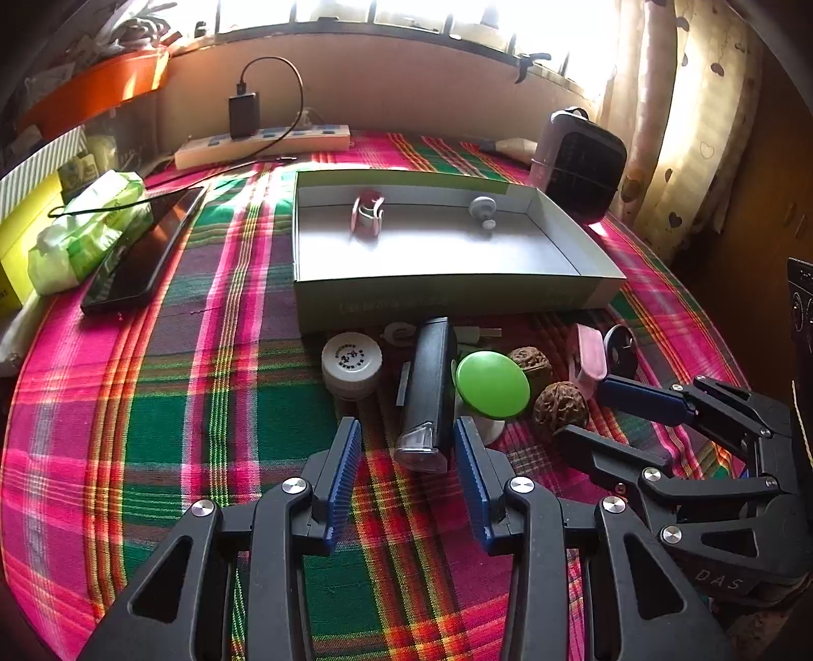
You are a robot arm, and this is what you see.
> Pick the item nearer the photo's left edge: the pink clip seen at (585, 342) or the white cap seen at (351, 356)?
the white cap
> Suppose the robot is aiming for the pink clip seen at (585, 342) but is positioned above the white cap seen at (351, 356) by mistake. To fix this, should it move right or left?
right
